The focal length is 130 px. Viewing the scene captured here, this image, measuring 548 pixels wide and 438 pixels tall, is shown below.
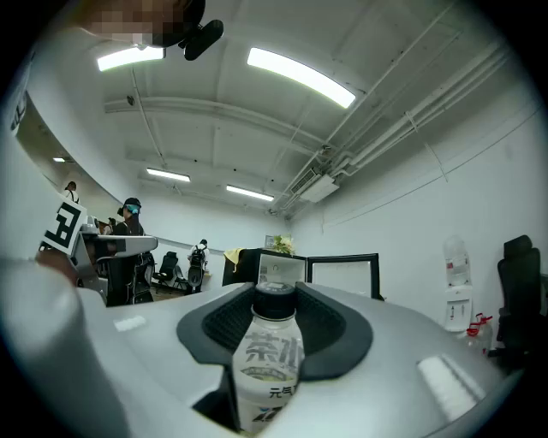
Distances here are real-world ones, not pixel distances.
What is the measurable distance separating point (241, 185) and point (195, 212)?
69.84 inches

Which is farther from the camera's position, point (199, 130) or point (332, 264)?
point (199, 130)

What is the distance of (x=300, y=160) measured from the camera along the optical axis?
109.16 inches

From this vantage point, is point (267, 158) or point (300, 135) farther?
point (267, 158)

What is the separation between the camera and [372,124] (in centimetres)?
163.8

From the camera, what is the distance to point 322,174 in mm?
2527

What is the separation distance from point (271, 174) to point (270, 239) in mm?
2299

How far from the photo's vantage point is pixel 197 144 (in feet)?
7.93

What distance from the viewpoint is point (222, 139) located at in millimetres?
2367

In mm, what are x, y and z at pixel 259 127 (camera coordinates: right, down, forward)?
(-274, -1669, 2078)

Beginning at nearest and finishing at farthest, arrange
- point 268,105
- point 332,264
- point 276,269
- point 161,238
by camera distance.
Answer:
point 332,264 < point 276,269 < point 268,105 < point 161,238

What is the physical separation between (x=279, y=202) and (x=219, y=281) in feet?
10.23

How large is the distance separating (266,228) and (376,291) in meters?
4.21

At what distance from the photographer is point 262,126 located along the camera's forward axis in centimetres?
210.6

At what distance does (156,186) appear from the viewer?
11.132 feet

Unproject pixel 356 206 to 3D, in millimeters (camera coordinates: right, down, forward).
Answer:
(1659, -232, 2369)

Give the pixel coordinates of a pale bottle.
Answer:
(267, 364)

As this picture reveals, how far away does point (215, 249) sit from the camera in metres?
3.70
